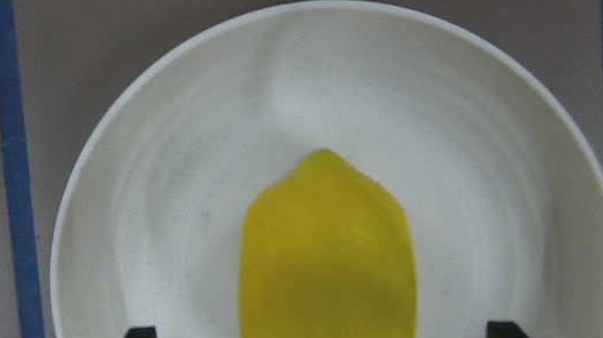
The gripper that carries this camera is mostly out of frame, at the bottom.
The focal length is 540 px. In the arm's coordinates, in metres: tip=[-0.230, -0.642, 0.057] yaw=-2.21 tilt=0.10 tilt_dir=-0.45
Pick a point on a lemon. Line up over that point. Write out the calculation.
Lemon: pixel (326, 258)
Going straight down, the gripper lands at: (318, 336)
Offset right in the picture ≈ 0.002 m
Offset up in the picture ≈ 0.025 m
Picture right, in the arm's axes = (cos(yaw), sin(yaw)) = (cos(-2.21), sin(-2.21)) = (-0.597, -0.803)
Picture up, in the arm's axes = (-sin(yaw), cos(yaw)) = (0.803, -0.597)
Move = offset right · picture right + offset up · picture up = 0.002 · (-0.597, -0.803) + 0.025 · (0.803, -0.597) = (0.019, -0.017) m
Goal = tip + move = (-0.230, -0.642) + (0.019, -0.017) = (-0.211, -0.659) m
Length of the move = √(0.019² + (-0.017)²) = 0.025 m
Lined up to begin with (within 0.02 m)? 0.025 ≥ 0.02, so no
